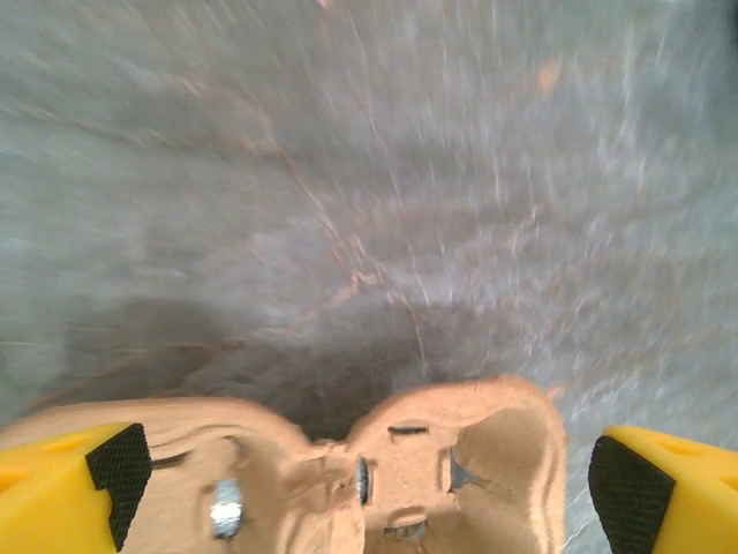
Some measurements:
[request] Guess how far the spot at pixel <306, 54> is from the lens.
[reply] Approx. 18.9 cm
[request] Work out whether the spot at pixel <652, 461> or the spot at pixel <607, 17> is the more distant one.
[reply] The spot at pixel <607, 17>
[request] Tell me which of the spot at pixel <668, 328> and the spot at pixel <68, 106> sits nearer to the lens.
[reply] The spot at pixel <68, 106>
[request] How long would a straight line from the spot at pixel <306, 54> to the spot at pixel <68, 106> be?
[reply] Approx. 9.1 cm
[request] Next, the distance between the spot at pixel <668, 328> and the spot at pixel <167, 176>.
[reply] Approx. 29.5 cm
